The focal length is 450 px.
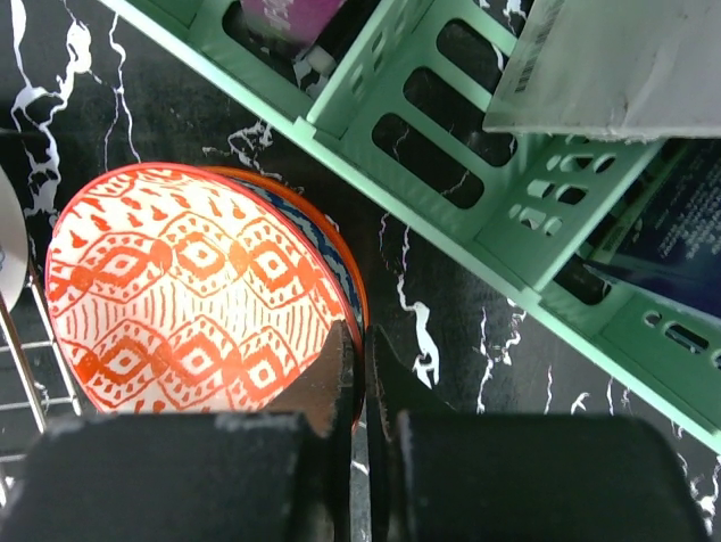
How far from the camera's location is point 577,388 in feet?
0.763

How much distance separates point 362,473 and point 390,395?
0.79 inches

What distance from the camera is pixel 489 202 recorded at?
20.6 centimetres

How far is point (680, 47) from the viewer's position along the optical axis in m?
0.093

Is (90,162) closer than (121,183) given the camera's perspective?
No

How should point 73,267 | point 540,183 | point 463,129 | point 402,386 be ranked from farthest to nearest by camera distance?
point 463,129
point 540,183
point 73,267
point 402,386

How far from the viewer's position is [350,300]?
0.423 ft

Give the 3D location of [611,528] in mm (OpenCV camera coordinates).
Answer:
(16, 17, 29)

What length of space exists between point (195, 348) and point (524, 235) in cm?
13.3

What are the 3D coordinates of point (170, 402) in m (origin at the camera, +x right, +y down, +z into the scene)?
(-0.073, 0.050, 0.169)

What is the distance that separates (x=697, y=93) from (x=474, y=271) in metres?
0.064

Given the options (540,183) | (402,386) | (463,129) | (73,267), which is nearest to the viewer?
(402,386)

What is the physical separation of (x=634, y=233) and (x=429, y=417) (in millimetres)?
170

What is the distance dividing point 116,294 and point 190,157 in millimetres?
80

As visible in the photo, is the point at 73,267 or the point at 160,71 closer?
the point at 73,267

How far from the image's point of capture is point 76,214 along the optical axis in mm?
138

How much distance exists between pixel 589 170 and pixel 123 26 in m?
0.204

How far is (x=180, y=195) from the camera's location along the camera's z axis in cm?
15.0

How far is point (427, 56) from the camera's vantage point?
193 mm

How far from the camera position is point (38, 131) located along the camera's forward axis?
21.2cm

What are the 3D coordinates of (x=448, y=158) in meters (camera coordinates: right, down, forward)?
(0.041, -0.051, 0.205)

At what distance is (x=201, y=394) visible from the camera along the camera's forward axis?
0.173 metres

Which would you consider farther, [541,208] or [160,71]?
[160,71]
